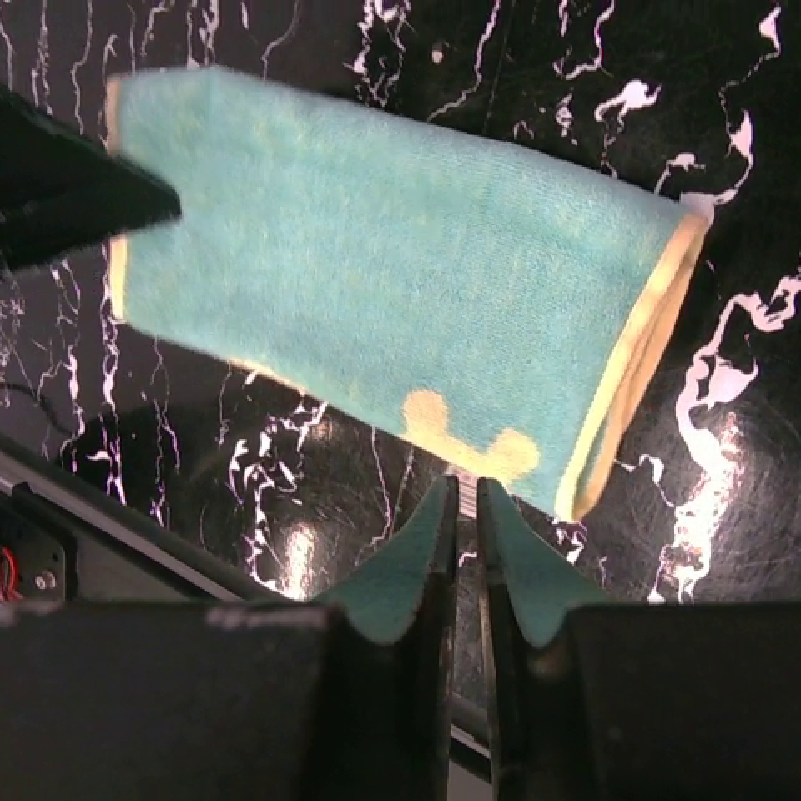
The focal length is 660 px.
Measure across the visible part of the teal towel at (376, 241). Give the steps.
Real span ≈ 12.6 cm
Edges: (313, 394), (425, 126)
Span in pixels = √((425 - 313)² + (394 - 126)²) = 290 px
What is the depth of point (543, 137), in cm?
25.1
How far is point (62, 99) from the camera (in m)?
0.357
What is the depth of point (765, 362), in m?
0.236
